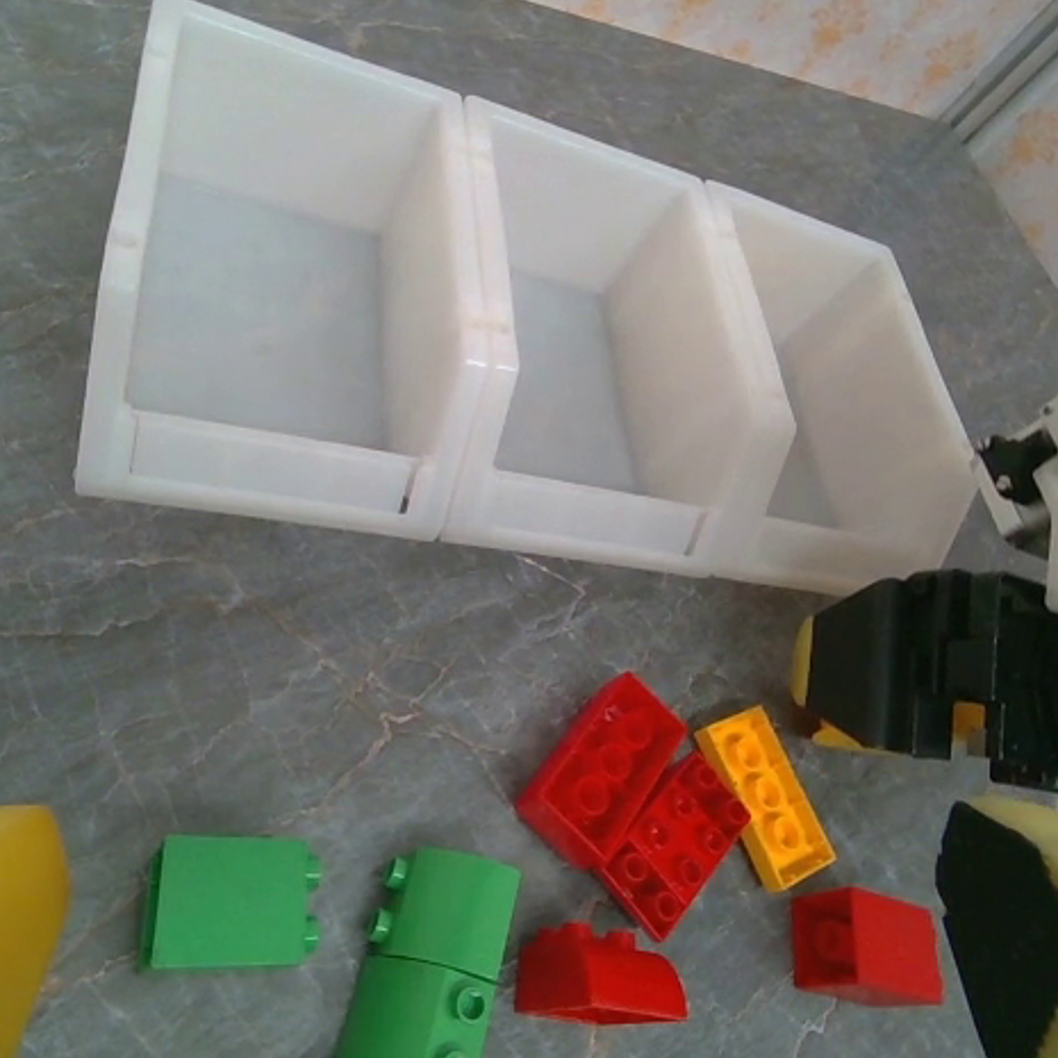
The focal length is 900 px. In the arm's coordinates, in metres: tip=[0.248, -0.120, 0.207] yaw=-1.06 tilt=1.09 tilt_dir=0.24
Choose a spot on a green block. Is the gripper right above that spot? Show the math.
Green block: pixel (226, 895)
Going straight down, the gripper lands at: (179, 992)
Offset right in the picture ≈ 0.002 m
Offset up in the picture ≈ 0.020 m
Picture right, in the arm's axes = (cos(yaw), sin(yaw)) = (cos(-1.06), sin(-1.06)) = (0.489, -0.872)
Picture up, in the arm's axes = (-sin(yaw), cos(yaw)) = (0.872, 0.489)
Move = offset right × picture right + offset up × picture up = 0.002 × (0.489, -0.872) + 0.020 × (0.872, 0.489) = (0.018, 0.008) m
Goal = tip + move = (0.248, -0.120) + (0.018, 0.008) = (0.266, -0.112) m
Length of the move = √(0.018² + 0.008²) = 0.01970 m
Lined up (within 0.02 m)? 0.01970 < 0.02, so yes
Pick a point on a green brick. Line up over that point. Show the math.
Green brick: pixel (412, 1009)
Going straight down, the gripper lands at: (179, 992)
Offset right in the picture ≈ 0.059 m
Offset up in the picture ≈ -0.003 m
Picture right, in the arm's axes = (cos(yaw), sin(yaw)) = (cos(-1.06), sin(-1.06)) = (0.489, -0.872)
Picture up, in the arm's axes = (-sin(yaw), cos(yaw)) = (0.872, 0.489)
Move = offset right × picture right + offset up × picture up = 0.059 × (0.489, -0.872) + (-0.003) × (0.872, 0.489) = (0.026, -0.053) m
Goal = tip + move = (0.248, -0.120) + (0.026, -0.053) = (0.274, -0.173) m
Length of the move = √(0.026² + (-0.053)²) = 0.059 m
Lined up before moving (within 0.02 m)? 0.059 ≥ 0.02, so no
